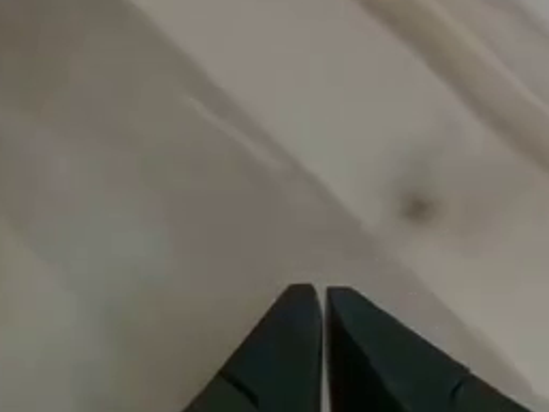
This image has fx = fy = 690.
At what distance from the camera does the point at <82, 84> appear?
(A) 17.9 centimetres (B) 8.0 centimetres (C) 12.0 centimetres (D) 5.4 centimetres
C
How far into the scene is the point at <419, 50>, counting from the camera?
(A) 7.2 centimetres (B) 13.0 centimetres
B
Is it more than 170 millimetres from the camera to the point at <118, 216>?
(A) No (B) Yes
A
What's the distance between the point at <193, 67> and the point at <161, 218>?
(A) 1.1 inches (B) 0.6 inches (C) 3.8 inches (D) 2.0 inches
A
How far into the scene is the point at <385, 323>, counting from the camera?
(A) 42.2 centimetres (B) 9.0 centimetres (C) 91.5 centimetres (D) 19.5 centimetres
B
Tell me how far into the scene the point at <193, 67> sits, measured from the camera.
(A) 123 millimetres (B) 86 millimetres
A
